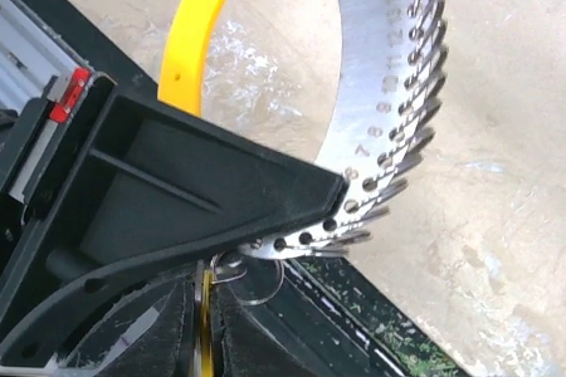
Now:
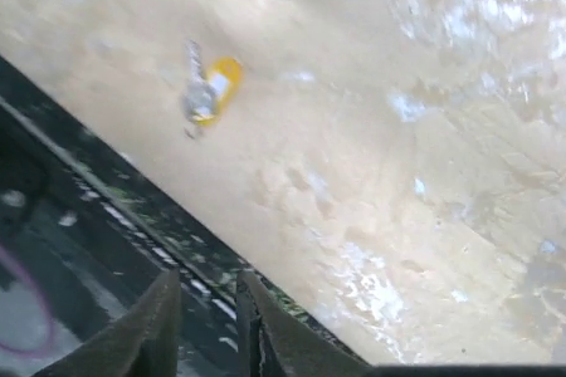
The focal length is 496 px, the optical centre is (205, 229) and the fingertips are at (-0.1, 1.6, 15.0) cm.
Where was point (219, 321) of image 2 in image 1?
[378, 368]
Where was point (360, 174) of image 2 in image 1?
[536, 260]
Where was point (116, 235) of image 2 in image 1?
[286, 284]
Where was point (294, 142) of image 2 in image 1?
[474, 224]
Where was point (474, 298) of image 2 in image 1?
out of view
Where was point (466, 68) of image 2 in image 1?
out of view
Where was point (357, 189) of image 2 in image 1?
[532, 273]
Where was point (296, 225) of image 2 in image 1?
[465, 296]
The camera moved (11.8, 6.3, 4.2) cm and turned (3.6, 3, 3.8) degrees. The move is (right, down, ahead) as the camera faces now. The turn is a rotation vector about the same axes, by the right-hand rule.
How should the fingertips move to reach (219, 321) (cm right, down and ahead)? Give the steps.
Same point in image 1: (378, 368)
Lens distortion: small
With the camera's turn undone = (378, 368) rotated by (-3.6, -3, -3.8) degrees = (362, 388)
Parallax in x = 362 - 219 = 143 px
Pixels from centre = 362 - 205 = 157 px
Depth = (focal length * move right - pixels from centre * move ahead) / parallax = (496 * 11.8 - 157 * 4.2) / 143 = (5852.8 - 659.4) / 143 = 5193.4 / 143 = 36.3 cm
Right of the camera = (x - centre x) * depth / focal length = (219 - 205) * 36.3 / 496 = 1.0 cm
Down from the camera = (y - centre y) * depth / focal length = (321 - 229) * 36.3 / 496 = 6.7 cm
From the fingertips = (right, down, depth) - fingertips = (1.0, 6.7, 36.3) - (-0.1, 1.6, 15.0) = (1.1, 5.1, 21.3) cm
Between the fingers? no
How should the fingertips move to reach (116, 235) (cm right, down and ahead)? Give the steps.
Same point in image 1: (286, 284)
Lens distortion: small
With the camera's turn undone = (286, 284) rotated by (-3.6, -3, -3.8) degrees = (265, 311)
Parallax in x = 265 - 116 = 149 px
Pixels from centre = 265 - 205 = 60 px
Depth = (focal length * move right - pixels from centre * move ahead) / parallax = (496 * 11.8 - 60 * 4.2) / 149 = (5852.8 - 252) / 149 = 5600.8 / 149 = 37.6 cm
Right of the camera = (x - centre x) * depth / focal length = (116 - 205) * 37.6 / 496 = -6.7 cm
Down from the camera = (y - centre y) * depth / focal length = (235 - 229) * 37.6 / 496 = 0.5 cm
From the fingertips = (right, down, depth) - fingertips = (-6.7, 0.5, 37.6) - (-0.1, 1.6, 15.0) = (-6.6, -1.1, 22.6) cm
Between the fingers? no
